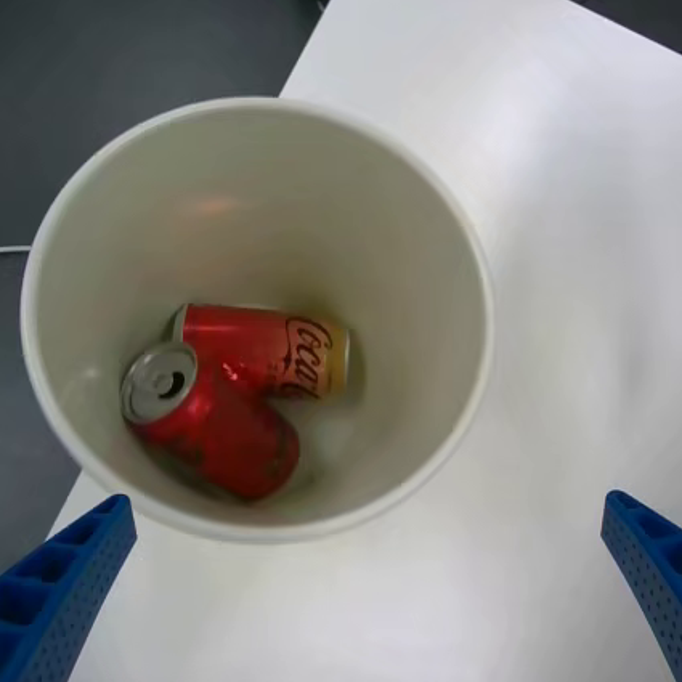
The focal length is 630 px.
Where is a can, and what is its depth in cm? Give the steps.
Position in the image: (183, 405)
Edge pixels: (180, 461), (232, 390)
Apparent size = √((232 - 180)² + (461 - 390)²) = 88 px
Real size ≈ 5.0 cm
Depth = focal length × real size / apparent size = 630 × 5.0 / 88 = 35.8 cm
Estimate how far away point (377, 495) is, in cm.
26.9
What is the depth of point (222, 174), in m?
0.347
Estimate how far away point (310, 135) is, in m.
0.330
